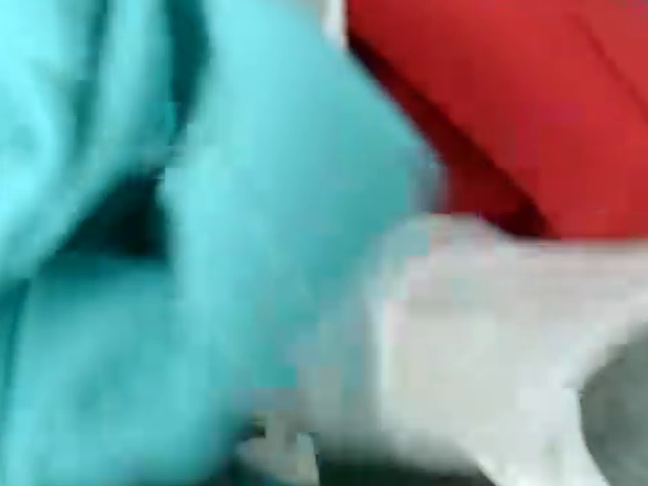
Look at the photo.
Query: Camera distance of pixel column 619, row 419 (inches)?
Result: About 6.5 inches from the camera.
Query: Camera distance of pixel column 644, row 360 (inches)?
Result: About 6.3 inches from the camera.
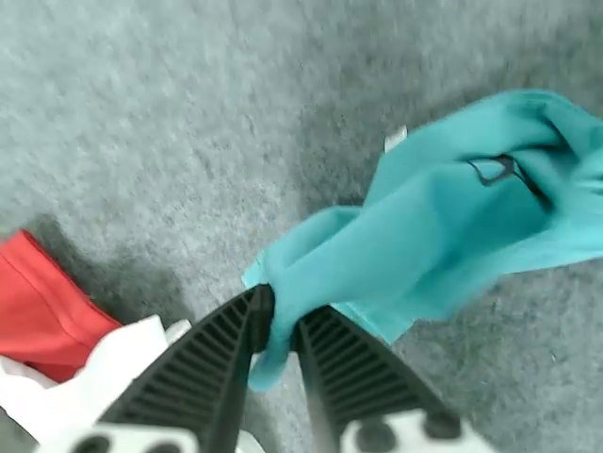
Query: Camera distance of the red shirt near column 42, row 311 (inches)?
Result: About 9.2 inches from the camera.
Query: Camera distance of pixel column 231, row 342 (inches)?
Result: About 4.1 inches from the camera.
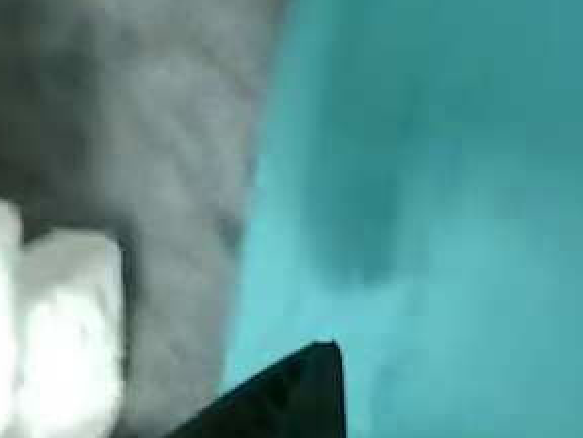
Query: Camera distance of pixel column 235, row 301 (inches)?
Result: About 6.1 inches from the camera.
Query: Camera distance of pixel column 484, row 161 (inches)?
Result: About 5.6 inches from the camera.
